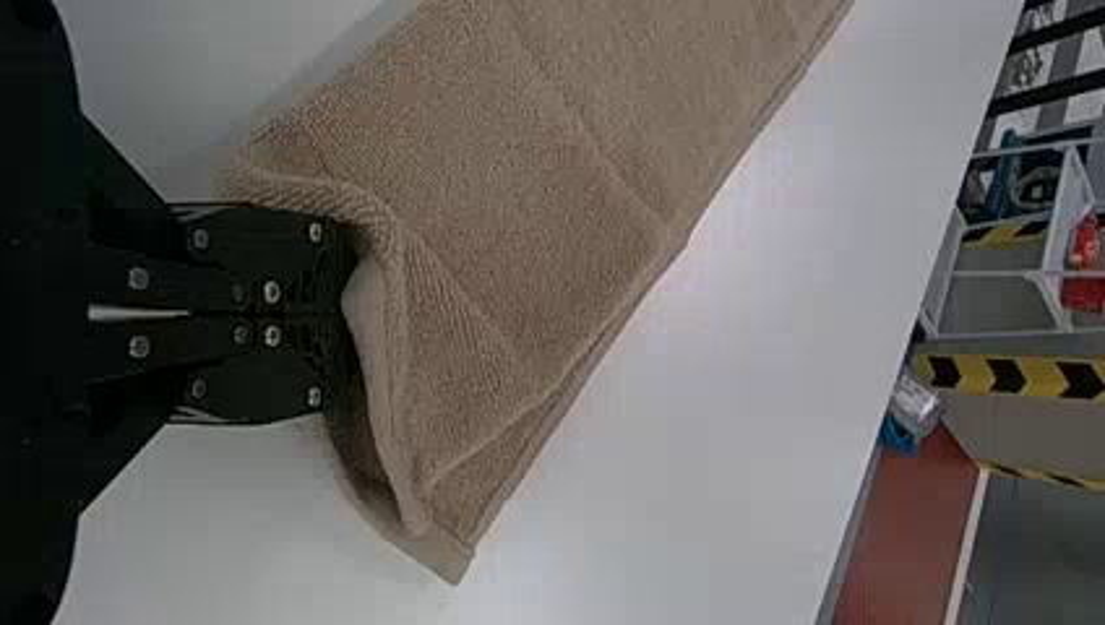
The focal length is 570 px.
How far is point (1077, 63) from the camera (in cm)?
340.3
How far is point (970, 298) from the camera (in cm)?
214.7
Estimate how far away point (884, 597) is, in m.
2.04
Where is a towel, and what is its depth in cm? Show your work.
Location: (519, 147)
Edge pixels: (334, 78), (647, 290)
Size in the image = √((647 − 334)² + (290 − 78)²) = 378 px
True size ≈ 17.1 cm
Distance from the camera = focal length × true size ÷ size in the image = 570 × 17.1 ÷ 378 = 25.8 cm
